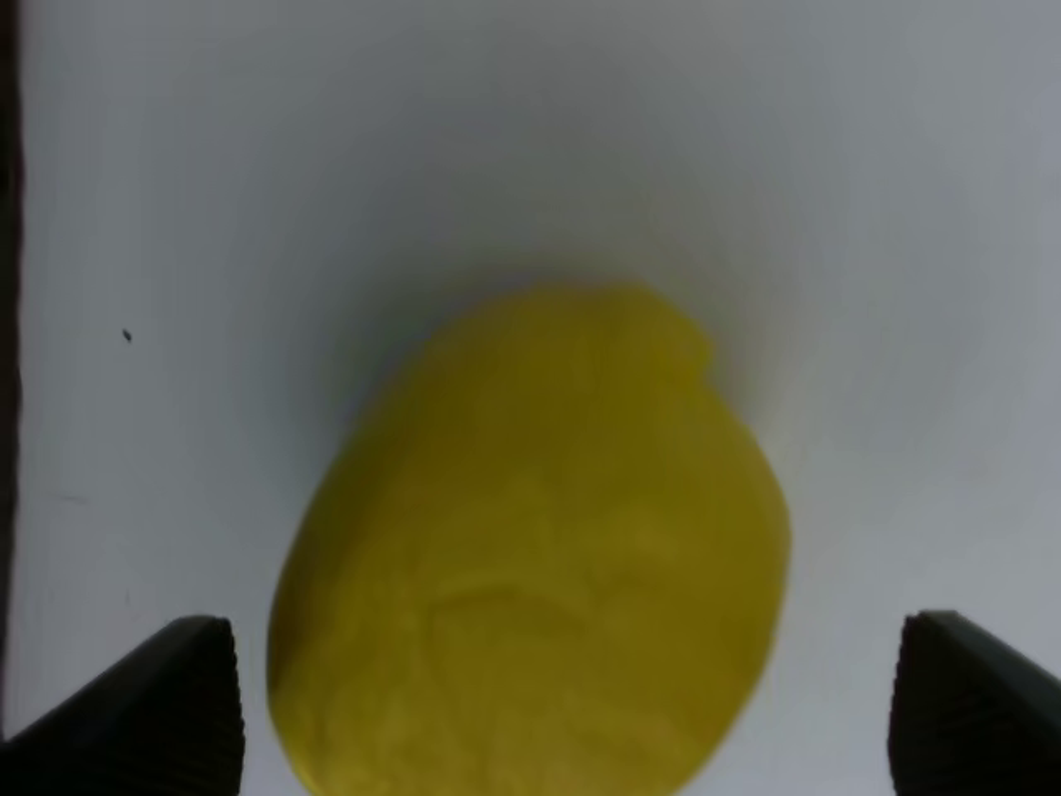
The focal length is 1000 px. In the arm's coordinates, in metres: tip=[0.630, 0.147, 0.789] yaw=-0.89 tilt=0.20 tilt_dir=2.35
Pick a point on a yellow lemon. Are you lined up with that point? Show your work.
Yellow lemon: at (531, 549)
Where the gripper would land: (566, 649)
Gap right in the image ≈ -0.005 m
Gap up in the image ≈ 0.012 m
Image right, in the arm's axes = (cos(yaw), sin(yaw)) = (cos(-0.89), sin(-0.89)) = (0.629, -0.777)
Image up, in the arm's axes = (-sin(yaw), cos(yaw)) = (0.777, 0.629)
Move = gap right * image right + gap up * image up = -0.005 * (0.629, -0.777) + 0.012 * (0.777, 0.629) = (0.006, 0.011) m
Goal = tip + move = (0.630, 0.147) + (0.006, 0.011) = (0.636, 0.158) m
Distance to move = sqrt(0.006^2 + 0.011^2) = 0.013 m
Lined up (within 0.02 m)? 0.013 < 0.02, so yes
